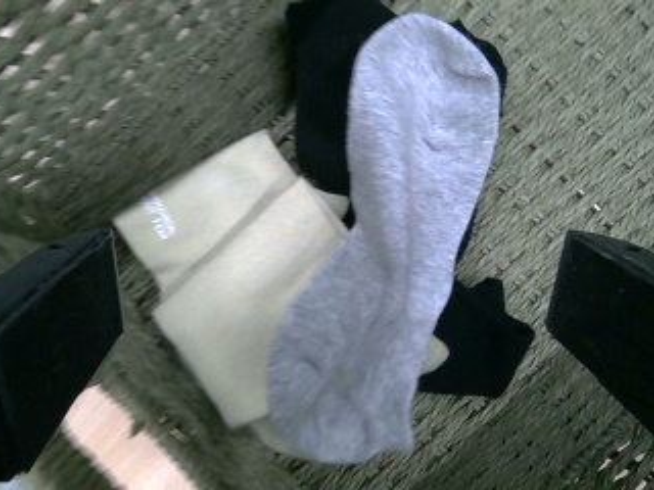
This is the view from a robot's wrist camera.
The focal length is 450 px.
Quick check: how far is the cream sock at (225, 276) from point (483, 145)? (in metres) Just the number. 0.108
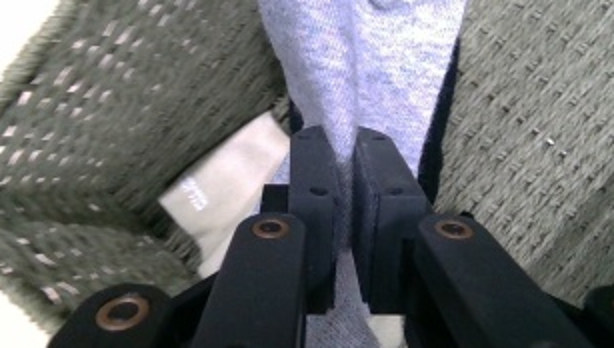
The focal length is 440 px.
Quick check: how far is point (501, 287) from point (5, 205)? (in metres) Just the number. 0.187
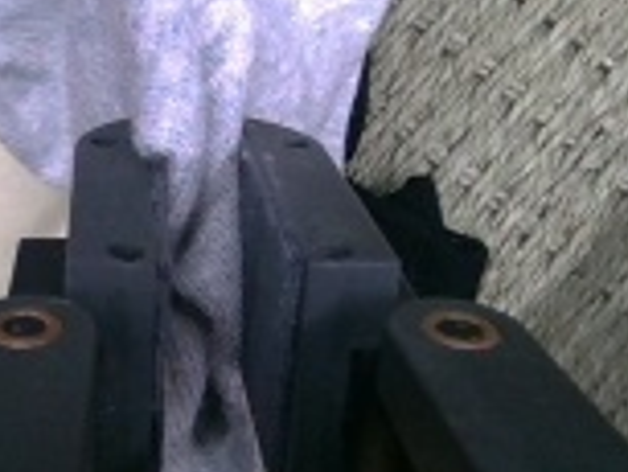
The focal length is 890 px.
Quick check: how far is point (129, 363) from point (174, 108)? (in metres) Just the number. 0.037
